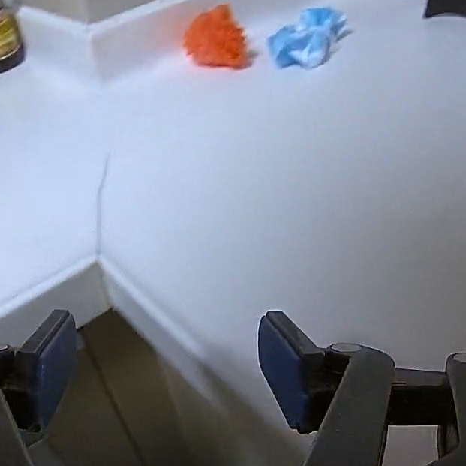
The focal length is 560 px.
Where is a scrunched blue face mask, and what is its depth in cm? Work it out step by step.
Pixel: (308, 43)
Endpoints: (297, 22), (326, 60)
Size in pixels = √((326 − 297)² + (60 − 22)²) = 48 px
Real size ≈ 4.2 cm
Distance from the camera = focal length × real size ÷ size in pixels = 560 × 4.2 ÷ 48 = 49.0 cm
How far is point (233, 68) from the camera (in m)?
0.494
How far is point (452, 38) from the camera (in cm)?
47.3
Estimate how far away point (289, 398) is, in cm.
10.5
